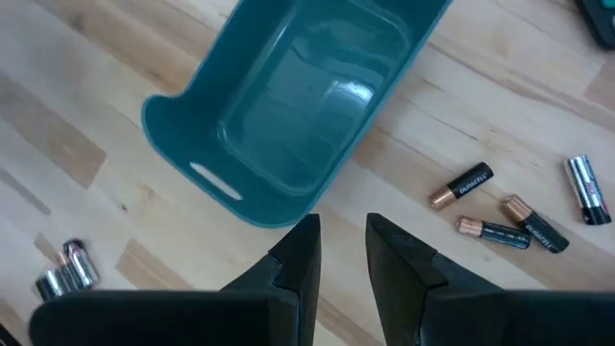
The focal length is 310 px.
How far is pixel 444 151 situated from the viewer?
0.812 ft

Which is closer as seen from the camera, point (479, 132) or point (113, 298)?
point (113, 298)

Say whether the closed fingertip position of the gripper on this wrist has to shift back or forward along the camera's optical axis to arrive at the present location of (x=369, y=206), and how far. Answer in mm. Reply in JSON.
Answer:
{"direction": "forward", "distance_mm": 150}

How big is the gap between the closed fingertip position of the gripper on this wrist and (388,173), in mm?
158

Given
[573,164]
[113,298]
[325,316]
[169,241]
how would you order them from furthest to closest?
[169,241]
[325,316]
[573,164]
[113,298]

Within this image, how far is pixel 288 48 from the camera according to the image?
276 millimetres

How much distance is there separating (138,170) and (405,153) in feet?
0.85

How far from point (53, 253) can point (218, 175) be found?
246 mm

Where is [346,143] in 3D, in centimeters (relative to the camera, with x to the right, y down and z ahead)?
(3.0, -2.6, 25.9)

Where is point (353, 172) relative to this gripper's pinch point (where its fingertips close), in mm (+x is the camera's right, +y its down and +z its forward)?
(25, -21, 154)

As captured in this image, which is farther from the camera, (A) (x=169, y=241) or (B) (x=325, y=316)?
(A) (x=169, y=241)

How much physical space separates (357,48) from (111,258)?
1.031 feet

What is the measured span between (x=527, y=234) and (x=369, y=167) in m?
0.12

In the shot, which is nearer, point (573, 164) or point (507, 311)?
point (507, 311)

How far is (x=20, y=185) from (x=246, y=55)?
30.6 centimetres

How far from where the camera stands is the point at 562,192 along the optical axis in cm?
22.7

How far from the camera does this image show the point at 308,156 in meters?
0.27

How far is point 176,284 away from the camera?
11.75 inches

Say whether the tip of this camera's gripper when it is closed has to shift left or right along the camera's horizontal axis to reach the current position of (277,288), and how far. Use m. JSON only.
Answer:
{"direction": "left", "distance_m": 0.017}

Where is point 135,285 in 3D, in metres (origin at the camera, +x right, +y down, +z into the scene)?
(-0.174, 0.110, 0.309)

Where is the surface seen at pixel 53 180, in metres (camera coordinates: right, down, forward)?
(-0.282, 0.005, 0.339)

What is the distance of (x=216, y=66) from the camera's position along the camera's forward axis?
251 millimetres

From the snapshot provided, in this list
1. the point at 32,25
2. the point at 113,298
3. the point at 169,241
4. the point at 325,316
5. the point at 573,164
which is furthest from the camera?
the point at 32,25

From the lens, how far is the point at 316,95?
0.27 metres

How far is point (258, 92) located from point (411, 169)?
14.9 cm

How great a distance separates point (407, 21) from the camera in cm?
24.6

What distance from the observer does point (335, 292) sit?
263 mm
